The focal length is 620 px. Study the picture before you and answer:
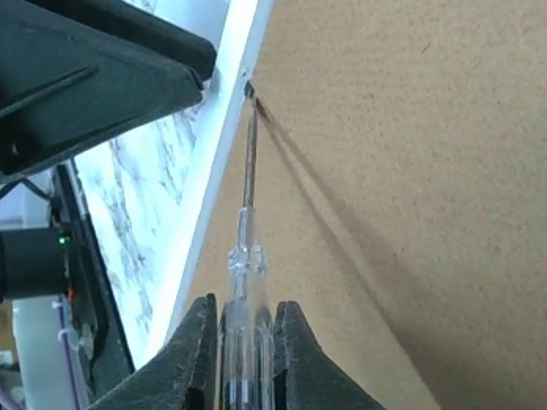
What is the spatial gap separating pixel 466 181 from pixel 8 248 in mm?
475

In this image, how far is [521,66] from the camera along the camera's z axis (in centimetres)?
11.4

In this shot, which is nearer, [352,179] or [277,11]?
[352,179]

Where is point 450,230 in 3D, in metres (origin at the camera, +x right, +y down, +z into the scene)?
(0.038, 0.006, 0.133)

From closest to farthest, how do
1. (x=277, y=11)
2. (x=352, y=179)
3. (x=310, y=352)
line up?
(x=310, y=352) → (x=352, y=179) → (x=277, y=11)

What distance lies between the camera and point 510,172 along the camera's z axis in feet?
0.387

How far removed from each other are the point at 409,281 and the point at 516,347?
33 mm

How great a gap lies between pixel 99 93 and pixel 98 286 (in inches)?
12.81

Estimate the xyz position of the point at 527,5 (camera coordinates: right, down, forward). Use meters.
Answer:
(0.046, -0.036, 0.113)

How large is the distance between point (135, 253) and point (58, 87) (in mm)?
207

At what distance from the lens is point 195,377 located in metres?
0.094

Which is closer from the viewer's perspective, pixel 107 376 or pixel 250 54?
pixel 250 54

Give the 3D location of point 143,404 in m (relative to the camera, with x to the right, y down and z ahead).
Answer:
(-0.018, 0.027, 0.083)

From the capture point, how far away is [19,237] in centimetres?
53.0

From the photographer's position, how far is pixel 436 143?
13.5 centimetres

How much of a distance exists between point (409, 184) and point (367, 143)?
19 millimetres

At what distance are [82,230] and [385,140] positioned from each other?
1.458 ft

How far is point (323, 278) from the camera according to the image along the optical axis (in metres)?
0.180

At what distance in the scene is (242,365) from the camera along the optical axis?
118 millimetres

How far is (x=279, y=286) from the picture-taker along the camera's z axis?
0.204m

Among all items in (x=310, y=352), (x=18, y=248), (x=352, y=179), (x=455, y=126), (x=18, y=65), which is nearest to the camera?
(x=310, y=352)

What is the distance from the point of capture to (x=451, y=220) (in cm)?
13.2

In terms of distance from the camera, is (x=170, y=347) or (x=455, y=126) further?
(x=455, y=126)
